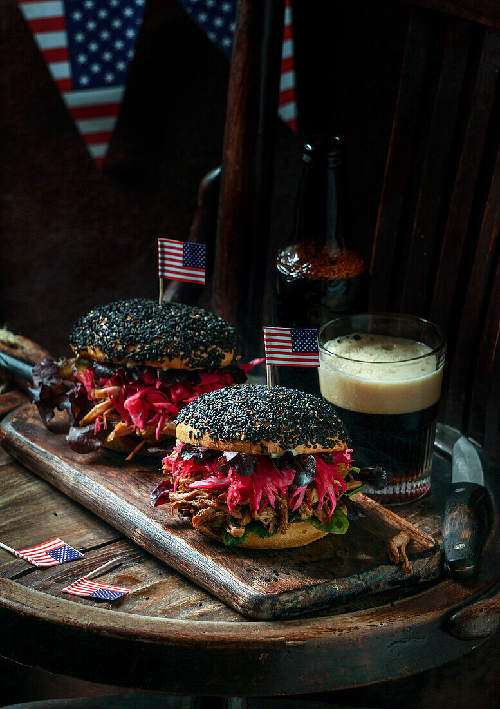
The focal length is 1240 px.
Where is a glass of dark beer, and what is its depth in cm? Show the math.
Position in the image: (386, 394)
Edges: (369, 314), (408, 501)
Size in the image = sqrt((408 - 369)^2 + (501 - 314)^2) = 191 px
Real size ≈ 11.9 cm
Depth = focal length * real size / size in the image = 1240 * 11.9 / 191 = 77.3 cm
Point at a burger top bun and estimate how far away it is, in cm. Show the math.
Position in the image: (156, 336)
Edges: (72, 330), (242, 341)
Size in the image = sqrt((242 - 72)^2 + (341 - 330)^2) = 170 px
Real size ≈ 11.1 cm
Depth = focal length * real size / size in the image = 1240 * 11.1 / 170 = 81.0 cm
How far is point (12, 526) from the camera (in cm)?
73.0
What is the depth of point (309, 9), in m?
1.077
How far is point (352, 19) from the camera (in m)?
1.023
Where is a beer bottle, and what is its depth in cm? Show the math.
Position in the image: (319, 252)
Edges: (307, 390), (330, 135)
Size in the image = sqrt((330 - 307)^2 + (390 - 135)^2) = 256 px
Real size ≈ 16.8 cm
Depth = focal length * real size / size in the image = 1240 * 16.8 / 256 = 81.4 cm
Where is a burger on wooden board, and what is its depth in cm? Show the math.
Position in the image: (263, 469)
Edges: (163, 459), (385, 482)
Size in the image = sqrt((385 - 163)^2 + (482 - 459)^2) = 223 px
Real size ≈ 12.5 cm
Depth = focal length * real size / size in the image = 1240 * 12.5 / 223 = 69.5 cm
